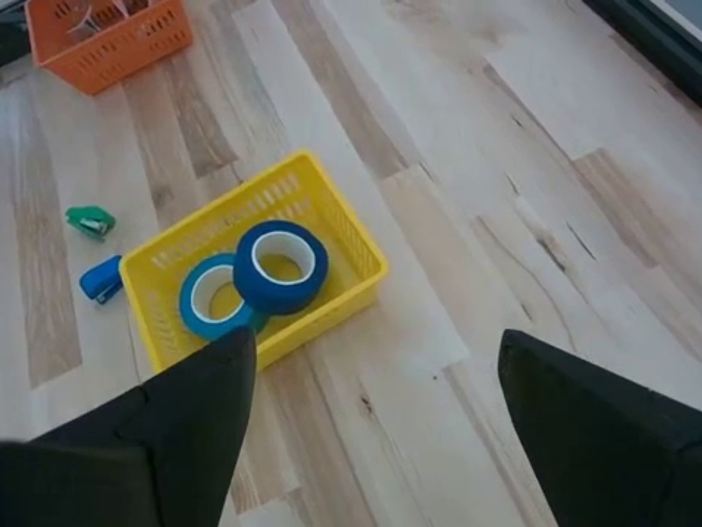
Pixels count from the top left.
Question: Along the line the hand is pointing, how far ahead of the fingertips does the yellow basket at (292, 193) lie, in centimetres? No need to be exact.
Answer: roughly 24 centimetres

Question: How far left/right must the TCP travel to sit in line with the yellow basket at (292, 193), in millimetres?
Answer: 40 millimetres to the left

